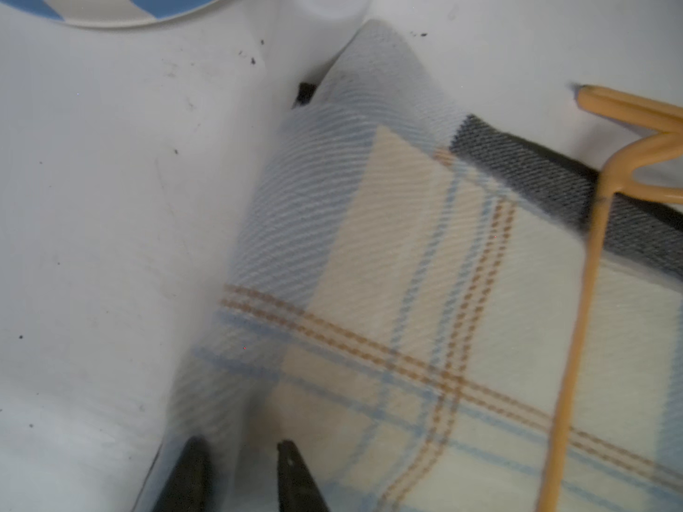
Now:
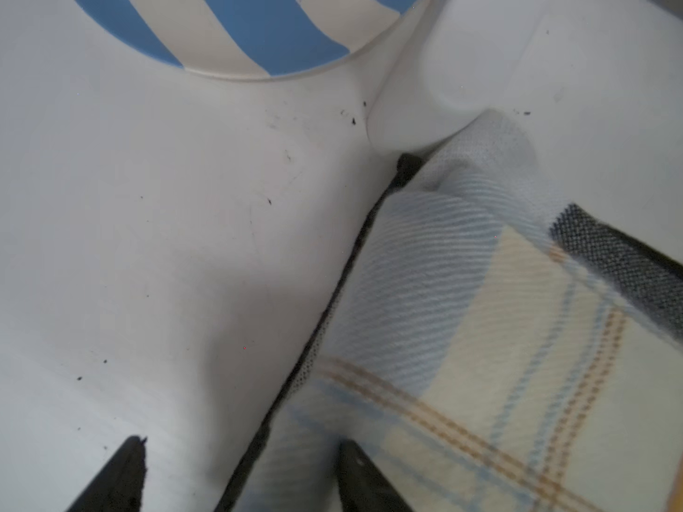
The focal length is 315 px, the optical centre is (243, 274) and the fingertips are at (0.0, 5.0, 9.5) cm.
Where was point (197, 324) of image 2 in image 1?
[114, 285]
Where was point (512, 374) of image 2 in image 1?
[403, 276]
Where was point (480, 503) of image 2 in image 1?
[385, 407]
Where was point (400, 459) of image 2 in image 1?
[302, 378]
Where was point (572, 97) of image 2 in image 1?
[466, 16]
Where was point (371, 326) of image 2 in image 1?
[251, 244]
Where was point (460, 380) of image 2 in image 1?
[347, 287]
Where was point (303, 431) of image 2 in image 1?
[199, 365]
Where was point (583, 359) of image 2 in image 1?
[473, 253]
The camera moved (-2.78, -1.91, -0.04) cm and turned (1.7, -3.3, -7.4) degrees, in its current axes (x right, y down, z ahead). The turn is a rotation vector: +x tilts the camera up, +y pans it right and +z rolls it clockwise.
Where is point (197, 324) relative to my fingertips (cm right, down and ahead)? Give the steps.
Same point in image 1: (114, 285)
Lens distortion: small
Corrected for the turn = (114, 285) rotated by (-1.7, 3.3, 7.4) degrees = (134, 279)
Parallax in x = 134 - 197 = -63 px
Pixels from centre = 134 - 243 = -109 px
Depth = (focal length · move right - pixels from centre · move ahead) / parallax = (315 · (-2.78) - (-109) · (-0.04)) / (-63) = (-875.7 - 4.36) / (-63) = -880.06 / (-63) = 14.0 cm
Right of the camera = (x - centre x) · depth / focal length = (197 - 243) · 14.0 / 315 = -2.0 cm
Down from the camera = (y - centre y) · depth / focal length = (324 - 274) · 14.0 / 315 = 2.2 cm
Offset = (right, down, depth) - fingertips = (-2.0, 2.2, 14.0) - (0.0, 5.0, 9.5) = (-2.0, -2.8, 4.5) cm
Would the fingertips close on that exact spot? no
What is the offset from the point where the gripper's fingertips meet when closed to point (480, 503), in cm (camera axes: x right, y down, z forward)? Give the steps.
Same point in image 1: (385, 407)
Lens distortion: small
Corrected for the turn = (385, 407) rotated by (-1.7, 3.3, 7.4) degrees = (390, 441)
Parallax in x = 390 - 480 = -90 px
Pixels from centre = 390 - 243 = 147 px
Depth = (focal length · move right - pixels from centre · move ahead) / parallax = (315 · (-2.78) - 147 · (-0.04)) / (-90) = (-875.7 - (-5.88)) / (-90) = -869.82 / (-90) = 9.7 cm
Right of the camera ≈ 7.3 cm
Down from the camera ≈ 6.6 cm
Offset = (right, down, depth) - fingertips = (7.3, 6.6, 9.7) - (0.0, 5.0, 9.5) = (7.3, 1.6, 0.2) cm
Would the fingertips close on that exact spot? no
